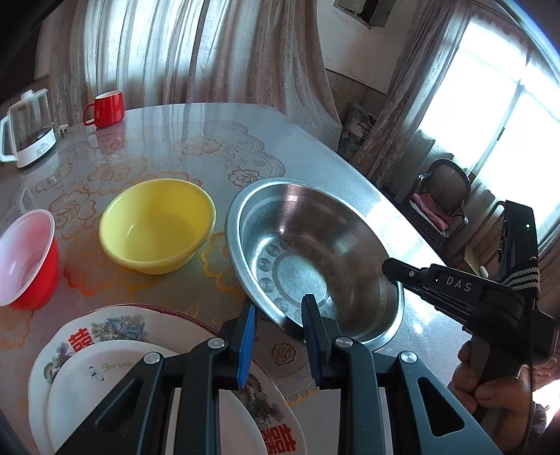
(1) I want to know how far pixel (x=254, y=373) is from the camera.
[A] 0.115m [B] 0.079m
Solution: A
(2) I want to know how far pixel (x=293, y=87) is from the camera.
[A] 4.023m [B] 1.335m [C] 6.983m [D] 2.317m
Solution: B
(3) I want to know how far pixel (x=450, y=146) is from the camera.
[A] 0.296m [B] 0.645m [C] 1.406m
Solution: C
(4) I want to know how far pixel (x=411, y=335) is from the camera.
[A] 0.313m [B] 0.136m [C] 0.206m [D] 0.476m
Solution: C
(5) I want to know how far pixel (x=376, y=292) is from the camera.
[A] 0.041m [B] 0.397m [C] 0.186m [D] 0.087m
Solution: C
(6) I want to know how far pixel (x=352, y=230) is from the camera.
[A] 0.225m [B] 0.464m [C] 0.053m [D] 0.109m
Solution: A
